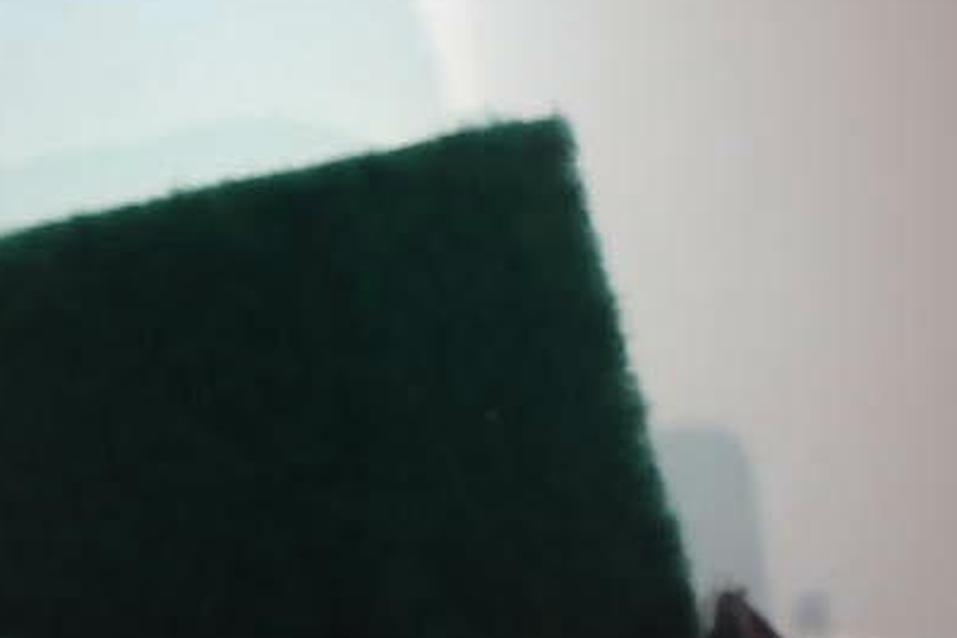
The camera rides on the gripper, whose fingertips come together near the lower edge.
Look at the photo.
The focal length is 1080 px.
Robot, is the sponge under 3 centimetres from your finger tips? Yes or no? Answer: yes
